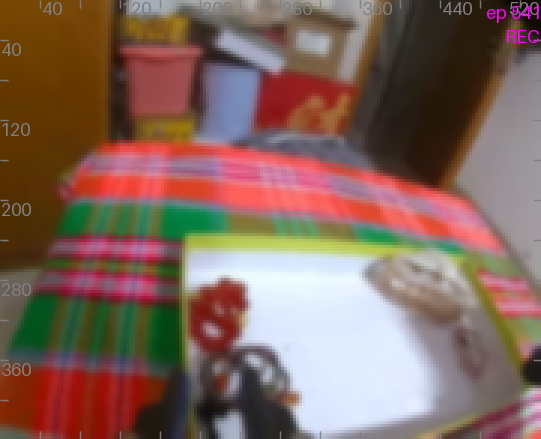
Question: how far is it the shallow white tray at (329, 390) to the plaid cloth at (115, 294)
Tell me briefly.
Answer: 15.3 cm or so.

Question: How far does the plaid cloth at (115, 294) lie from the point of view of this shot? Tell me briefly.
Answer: 19.7 cm or so.

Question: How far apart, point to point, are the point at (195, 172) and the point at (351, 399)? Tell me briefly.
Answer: About 26.0 cm.

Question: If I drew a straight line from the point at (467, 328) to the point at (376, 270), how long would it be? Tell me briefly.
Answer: Looks like 11.5 cm.

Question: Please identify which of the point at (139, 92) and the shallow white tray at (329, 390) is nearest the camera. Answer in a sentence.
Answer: The nearer one is the shallow white tray at (329, 390).

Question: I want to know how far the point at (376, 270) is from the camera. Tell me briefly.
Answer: Estimated at 26.8 cm.

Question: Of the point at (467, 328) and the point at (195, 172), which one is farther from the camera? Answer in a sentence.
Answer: It would be the point at (195, 172).

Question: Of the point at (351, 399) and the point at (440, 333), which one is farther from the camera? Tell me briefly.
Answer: The point at (440, 333), I'd say.

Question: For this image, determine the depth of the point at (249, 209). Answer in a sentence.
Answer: I'd estimate 31.1 cm.

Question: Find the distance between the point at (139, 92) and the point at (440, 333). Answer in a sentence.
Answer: I get 84.2 cm.

